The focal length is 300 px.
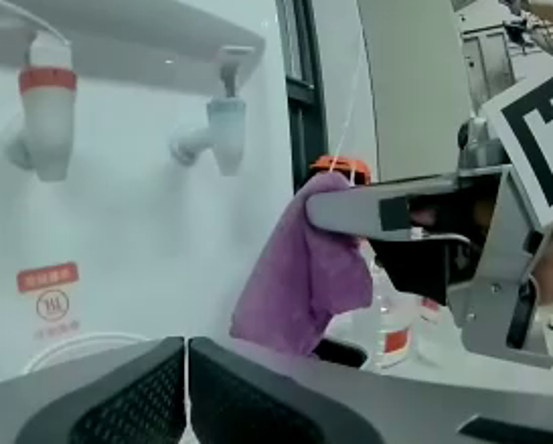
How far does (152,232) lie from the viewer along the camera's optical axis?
0.618 ft

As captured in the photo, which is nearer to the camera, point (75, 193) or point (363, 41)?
point (75, 193)

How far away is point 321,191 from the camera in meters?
0.227

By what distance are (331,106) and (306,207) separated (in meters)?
1.425

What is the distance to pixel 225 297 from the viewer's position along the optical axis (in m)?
0.245

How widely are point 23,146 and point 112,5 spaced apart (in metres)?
0.097

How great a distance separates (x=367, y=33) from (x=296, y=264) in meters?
1.503

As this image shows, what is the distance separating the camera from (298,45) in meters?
1.482

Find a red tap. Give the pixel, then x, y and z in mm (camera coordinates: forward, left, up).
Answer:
[45, 108], at (87, 84, 43)

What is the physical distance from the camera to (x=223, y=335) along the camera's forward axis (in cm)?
24.5

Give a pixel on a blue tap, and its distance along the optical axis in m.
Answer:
[223,124], 0.173 m

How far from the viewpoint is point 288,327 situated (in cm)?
23.4

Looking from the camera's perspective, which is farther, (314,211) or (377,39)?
(377,39)

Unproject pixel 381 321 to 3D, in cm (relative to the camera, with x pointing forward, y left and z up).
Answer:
(78.4, -26.9, -24.7)

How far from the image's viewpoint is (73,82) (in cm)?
9.8

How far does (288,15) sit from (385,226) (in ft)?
5.498

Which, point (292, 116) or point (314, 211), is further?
point (292, 116)

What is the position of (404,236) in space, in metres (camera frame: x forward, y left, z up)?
(0.182, -0.074, -0.009)

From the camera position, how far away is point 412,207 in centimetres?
17.8
